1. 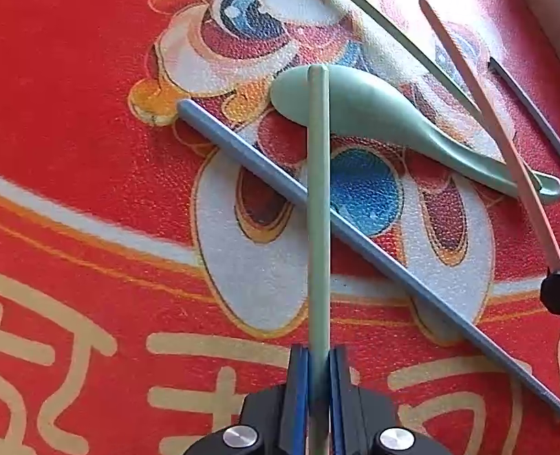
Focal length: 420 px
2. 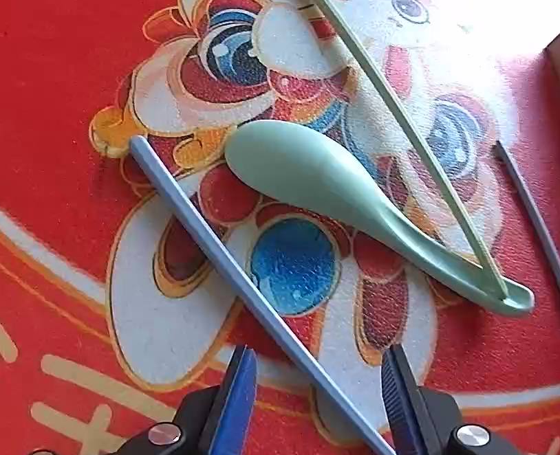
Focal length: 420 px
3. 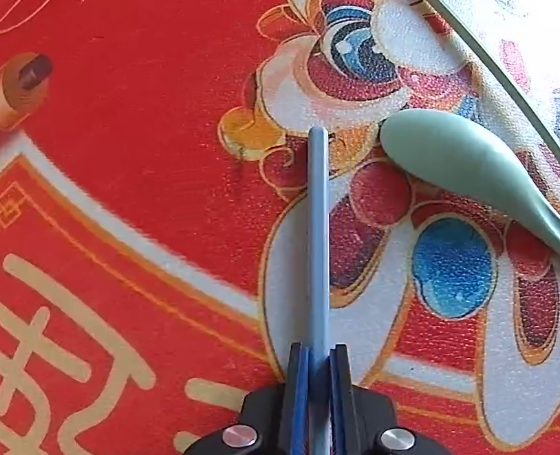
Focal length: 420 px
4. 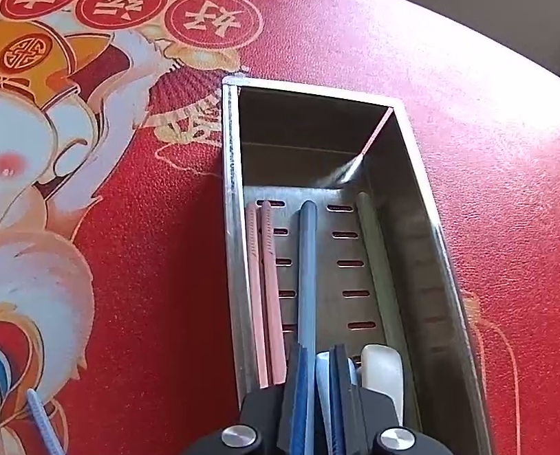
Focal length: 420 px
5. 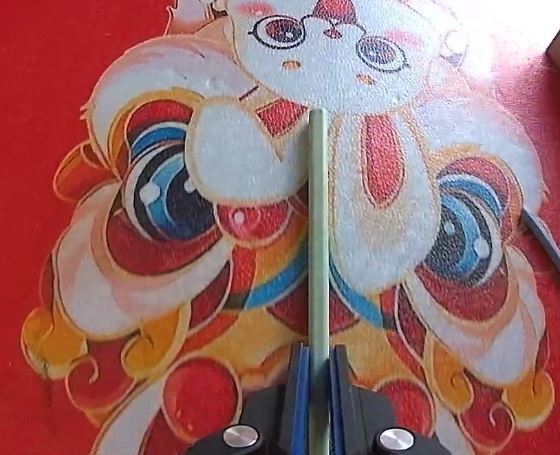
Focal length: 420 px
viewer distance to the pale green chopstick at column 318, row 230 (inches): 5.8
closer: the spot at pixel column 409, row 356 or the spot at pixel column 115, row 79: spot at pixel column 409, row 356
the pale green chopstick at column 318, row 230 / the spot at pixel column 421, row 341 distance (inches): 2.1
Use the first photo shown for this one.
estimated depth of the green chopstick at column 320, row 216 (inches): 4.7
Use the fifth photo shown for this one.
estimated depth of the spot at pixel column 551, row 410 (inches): 5.0
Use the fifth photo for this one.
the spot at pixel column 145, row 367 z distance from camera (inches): 4.9
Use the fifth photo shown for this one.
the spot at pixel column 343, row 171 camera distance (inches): 6.4
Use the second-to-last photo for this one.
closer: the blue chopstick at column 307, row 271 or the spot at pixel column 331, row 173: blue chopstick at column 307, row 271
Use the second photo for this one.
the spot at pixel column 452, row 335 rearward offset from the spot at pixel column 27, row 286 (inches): 1.2
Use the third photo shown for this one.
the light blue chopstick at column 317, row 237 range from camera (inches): 5.5
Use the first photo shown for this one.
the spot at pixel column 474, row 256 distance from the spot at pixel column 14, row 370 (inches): 7.3
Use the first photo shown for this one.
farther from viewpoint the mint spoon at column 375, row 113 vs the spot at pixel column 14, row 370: mint spoon at column 375, row 113
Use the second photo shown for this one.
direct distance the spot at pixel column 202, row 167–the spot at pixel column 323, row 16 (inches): 4.6
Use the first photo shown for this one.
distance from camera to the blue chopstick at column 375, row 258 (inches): 6.1
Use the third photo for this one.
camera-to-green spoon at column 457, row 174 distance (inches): 5.5
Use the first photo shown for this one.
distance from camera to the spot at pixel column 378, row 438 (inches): 3.0
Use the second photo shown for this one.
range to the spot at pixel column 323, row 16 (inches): 8.4
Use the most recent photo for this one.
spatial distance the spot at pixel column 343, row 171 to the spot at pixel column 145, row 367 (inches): 4.0
